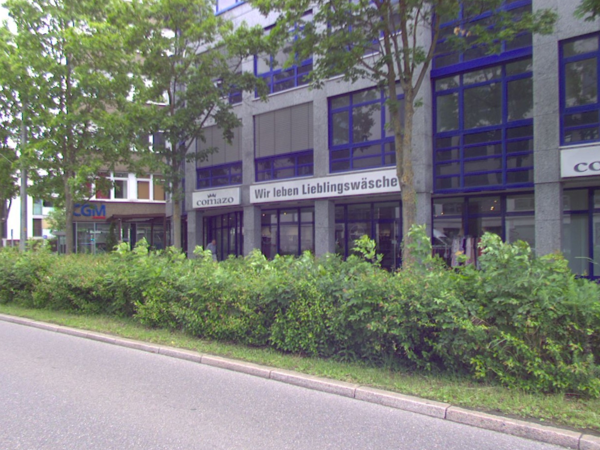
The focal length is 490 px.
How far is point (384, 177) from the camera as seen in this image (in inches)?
646

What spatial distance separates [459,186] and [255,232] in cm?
843

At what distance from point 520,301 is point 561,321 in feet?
1.23

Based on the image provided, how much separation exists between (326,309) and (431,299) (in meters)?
1.47

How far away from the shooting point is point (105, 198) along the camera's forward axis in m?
26.2

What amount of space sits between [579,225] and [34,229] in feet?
200

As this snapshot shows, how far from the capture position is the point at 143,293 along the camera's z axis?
8473 mm

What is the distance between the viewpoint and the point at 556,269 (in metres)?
4.92

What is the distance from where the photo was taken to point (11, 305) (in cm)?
1180

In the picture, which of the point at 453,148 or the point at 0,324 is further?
the point at 453,148

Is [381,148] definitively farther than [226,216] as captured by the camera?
No

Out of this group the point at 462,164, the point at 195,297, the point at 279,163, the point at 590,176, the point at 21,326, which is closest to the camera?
the point at 195,297

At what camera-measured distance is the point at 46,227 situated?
60507 millimetres

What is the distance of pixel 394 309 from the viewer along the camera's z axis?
5266mm

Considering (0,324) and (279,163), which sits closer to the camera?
(0,324)

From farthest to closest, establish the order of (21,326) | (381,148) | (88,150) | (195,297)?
(88,150) → (381,148) → (21,326) → (195,297)

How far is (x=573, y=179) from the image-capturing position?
13.2 meters

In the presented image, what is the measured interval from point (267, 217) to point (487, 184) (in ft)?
41.4

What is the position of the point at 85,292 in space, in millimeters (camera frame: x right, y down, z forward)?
(-4358, 1323, 9711)

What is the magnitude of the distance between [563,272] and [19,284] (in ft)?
36.9

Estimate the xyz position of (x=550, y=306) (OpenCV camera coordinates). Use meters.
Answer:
(2.37, 0.76, 4.78)

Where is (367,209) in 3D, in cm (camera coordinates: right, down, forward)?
(279, -63, 2068)

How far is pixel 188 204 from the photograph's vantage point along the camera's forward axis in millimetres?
22852
